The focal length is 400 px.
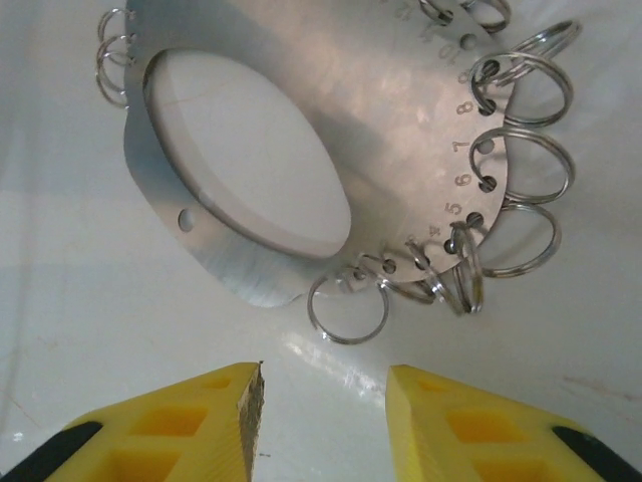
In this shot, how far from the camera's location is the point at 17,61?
9.17 inches

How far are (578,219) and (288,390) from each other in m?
0.101

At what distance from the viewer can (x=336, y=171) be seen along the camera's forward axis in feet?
0.411

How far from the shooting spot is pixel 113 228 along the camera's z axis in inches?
7.33

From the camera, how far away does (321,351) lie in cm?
12.9

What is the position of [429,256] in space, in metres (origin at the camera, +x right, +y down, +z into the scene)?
(0.031, 0.004, 0.110)

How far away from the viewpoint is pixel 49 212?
0.709ft

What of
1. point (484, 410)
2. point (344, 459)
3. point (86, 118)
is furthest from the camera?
point (86, 118)

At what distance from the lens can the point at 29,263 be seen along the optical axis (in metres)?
0.229

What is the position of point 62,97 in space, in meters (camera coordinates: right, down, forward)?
(-0.137, -0.076, 0.208)

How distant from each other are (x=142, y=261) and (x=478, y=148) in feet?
0.473

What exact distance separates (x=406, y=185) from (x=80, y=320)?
0.596ft

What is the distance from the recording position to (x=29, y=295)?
229 mm

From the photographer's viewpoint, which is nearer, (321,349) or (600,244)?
(600,244)

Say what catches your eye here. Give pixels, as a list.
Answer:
- keyring (473,160)

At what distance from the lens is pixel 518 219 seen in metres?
0.099

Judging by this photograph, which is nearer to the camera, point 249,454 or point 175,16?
point 249,454

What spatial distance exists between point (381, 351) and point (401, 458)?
1.56 inches
